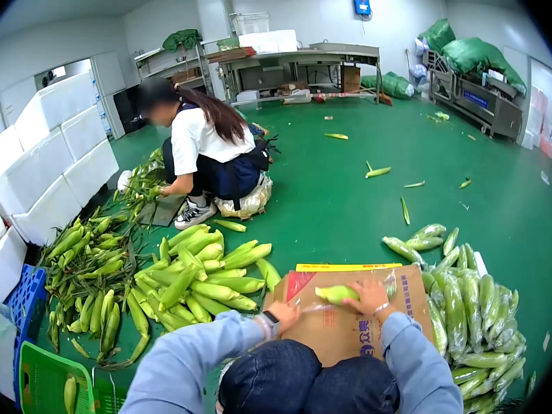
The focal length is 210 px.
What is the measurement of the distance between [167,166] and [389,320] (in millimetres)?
1039

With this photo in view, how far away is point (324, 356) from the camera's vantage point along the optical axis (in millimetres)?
413

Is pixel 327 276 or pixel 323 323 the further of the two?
pixel 327 276

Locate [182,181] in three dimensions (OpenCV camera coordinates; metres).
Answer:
(-0.418, -0.116, 0.884)

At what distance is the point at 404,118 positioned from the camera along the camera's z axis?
2.28 meters

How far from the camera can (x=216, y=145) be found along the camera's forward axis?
0.90 m

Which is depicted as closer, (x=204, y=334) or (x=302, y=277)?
(x=204, y=334)

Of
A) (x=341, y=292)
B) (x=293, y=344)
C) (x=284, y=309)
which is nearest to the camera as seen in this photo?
(x=293, y=344)

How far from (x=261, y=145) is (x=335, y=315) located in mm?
827

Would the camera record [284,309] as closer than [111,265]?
Yes

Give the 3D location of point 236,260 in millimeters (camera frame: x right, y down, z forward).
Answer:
(-157, 213, 822)

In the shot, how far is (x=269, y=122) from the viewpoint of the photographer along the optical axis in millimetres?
2291

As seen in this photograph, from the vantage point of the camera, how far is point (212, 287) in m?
0.69

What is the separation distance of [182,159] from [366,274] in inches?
32.14

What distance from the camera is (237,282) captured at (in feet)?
2.46

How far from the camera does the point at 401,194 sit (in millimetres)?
1144

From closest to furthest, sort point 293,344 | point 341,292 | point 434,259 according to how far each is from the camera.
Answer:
point 293,344
point 341,292
point 434,259

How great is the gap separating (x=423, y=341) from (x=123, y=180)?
79.82 inches

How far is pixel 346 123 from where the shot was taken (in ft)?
7.04

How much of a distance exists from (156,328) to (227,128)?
0.93 m

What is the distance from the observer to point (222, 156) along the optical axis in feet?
2.99

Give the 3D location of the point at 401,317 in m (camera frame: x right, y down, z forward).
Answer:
(0.276, 0.237, 0.354)

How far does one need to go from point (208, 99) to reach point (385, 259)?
3.459 feet
